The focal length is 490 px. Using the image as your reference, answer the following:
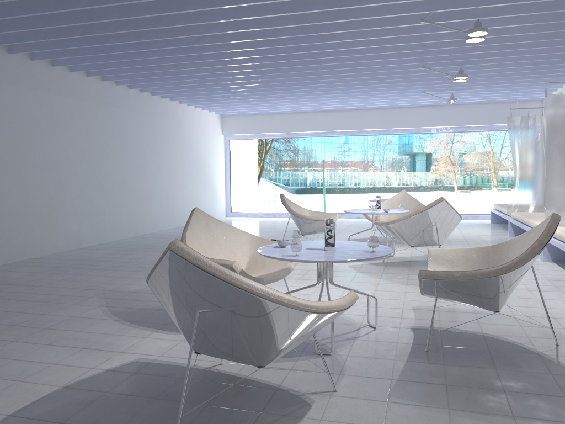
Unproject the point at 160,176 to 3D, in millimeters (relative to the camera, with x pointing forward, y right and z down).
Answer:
(9098, -2262, -662)

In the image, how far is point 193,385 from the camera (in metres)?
2.32

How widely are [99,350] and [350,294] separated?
157cm

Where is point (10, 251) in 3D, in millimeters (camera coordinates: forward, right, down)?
(5795, -3225, 467)

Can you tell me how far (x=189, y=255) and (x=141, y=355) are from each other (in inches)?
49.0

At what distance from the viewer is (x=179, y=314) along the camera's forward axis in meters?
2.02

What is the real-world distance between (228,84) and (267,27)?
3211 mm

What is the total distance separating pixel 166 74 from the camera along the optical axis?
7.12 m

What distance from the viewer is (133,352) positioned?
277cm

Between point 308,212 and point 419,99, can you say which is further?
point 419,99

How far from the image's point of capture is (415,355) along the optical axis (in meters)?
2.66

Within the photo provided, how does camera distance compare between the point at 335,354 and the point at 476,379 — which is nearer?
the point at 476,379

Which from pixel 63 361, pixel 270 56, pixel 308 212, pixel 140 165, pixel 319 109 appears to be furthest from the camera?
pixel 319 109

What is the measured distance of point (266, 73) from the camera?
23.2 ft

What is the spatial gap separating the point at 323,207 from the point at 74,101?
7557mm

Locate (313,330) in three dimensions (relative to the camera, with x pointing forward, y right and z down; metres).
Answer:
(1.97, 0.12, 0.48)

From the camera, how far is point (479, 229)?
863 cm

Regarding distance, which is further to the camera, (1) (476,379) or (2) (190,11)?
(2) (190,11)

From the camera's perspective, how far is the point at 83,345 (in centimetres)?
289

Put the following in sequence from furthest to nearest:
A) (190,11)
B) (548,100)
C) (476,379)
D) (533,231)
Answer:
(548,100)
(190,11)
(533,231)
(476,379)

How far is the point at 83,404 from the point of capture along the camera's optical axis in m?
2.13

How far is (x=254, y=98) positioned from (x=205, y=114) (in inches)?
78.1

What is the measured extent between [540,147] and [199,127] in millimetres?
6617
